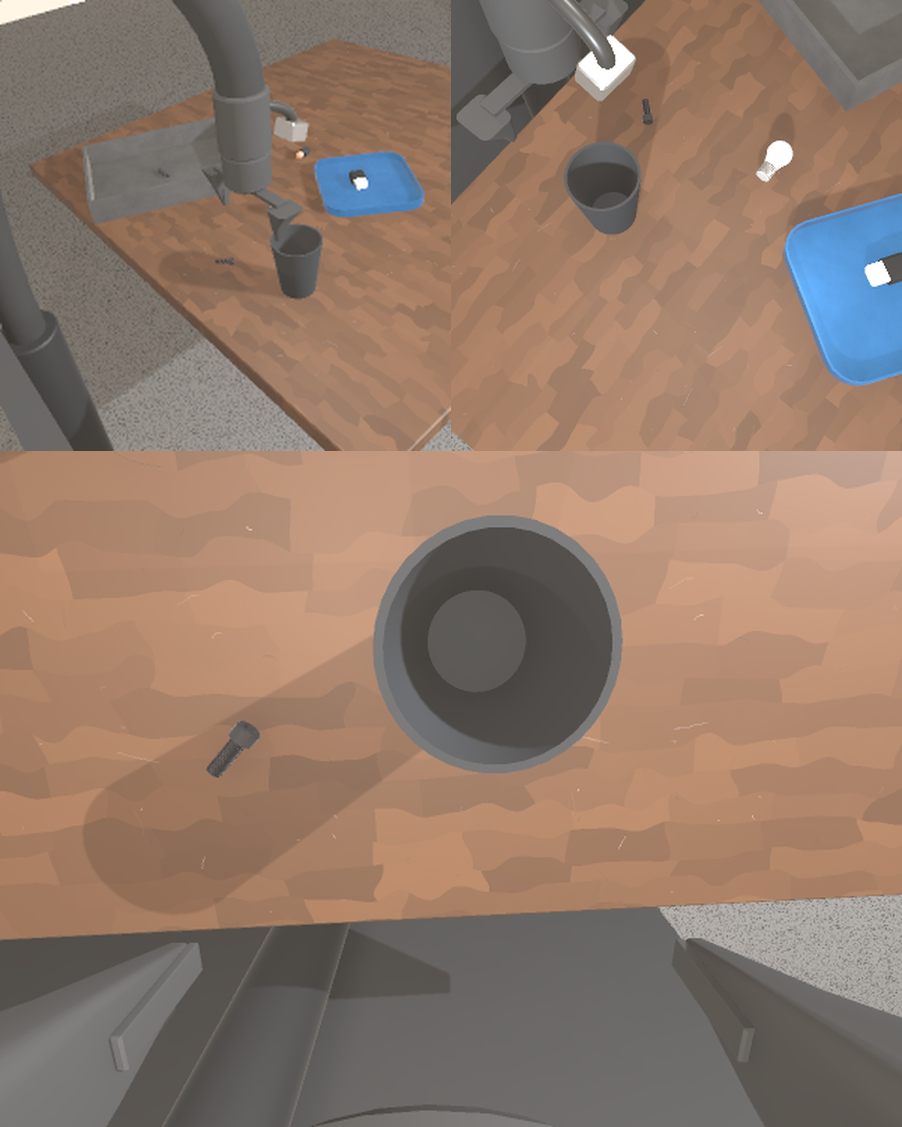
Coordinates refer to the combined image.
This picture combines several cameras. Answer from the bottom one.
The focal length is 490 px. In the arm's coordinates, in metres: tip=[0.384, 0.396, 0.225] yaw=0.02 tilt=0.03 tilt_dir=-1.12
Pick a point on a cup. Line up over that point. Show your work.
Cup: pixel (497, 643)
Spot straight below the gripper: (439, 768)
Offset right in the picture ≈ 0.028 m
Offset up in the picture ≈ 0.063 m
Picture right, in the arm's axes = (cos(yaw), sin(yaw)) = (cos(0.02), sin(0.02)) = (1.000, 0.020)
Picture up, in the arm's axes = (-sin(yaw), cos(yaw)) = (-0.020, 1.000)
Move = offset right × picture right + offset up × picture up = 0.028 × (1.000, 0.020) + 0.063 × (-0.020, 1.000) = (0.027, 0.064) m
Target = tip + move = (0.384, 0.396) + (0.027, 0.064) = (0.411, 0.460) m
Distance to move = √(0.027² + 0.064²) = 0.069 m
Lined up before moving (within 0.02 m)? 0.069 ≥ 0.02, so no
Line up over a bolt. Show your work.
Bolt: pixel (233, 748)
Spot straight below the gripper: (439, 768)
Offset right in the picture ≈ -0.100 m
Offset up in the picture ≈ 0.014 m
Picture right, in the arm's axes = (cos(yaw), sin(yaw)) = (cos(0.02), sin(0.02)) = (1.000, 0.020)
Picture up, in the arm's axes = (-sin(yaw), cos(yaw)) = (-0.020, 1.000)
Move = offset right × picture right + offset up × picture up = -0.100 × (1.000, 0.020) + 0.014 × (-0.020, 1.000) = (-0.100, 0.012) m
Target = tip + move = (0.384, 0.396) + (-0.100, 0.012) = (0.284, 0.408) m
Distance to move = √((-0.100)² + 0.012²) = 0.101 m
Lined up before moving (within 0.02 m)? 0.101 ≥ 0.02, so no
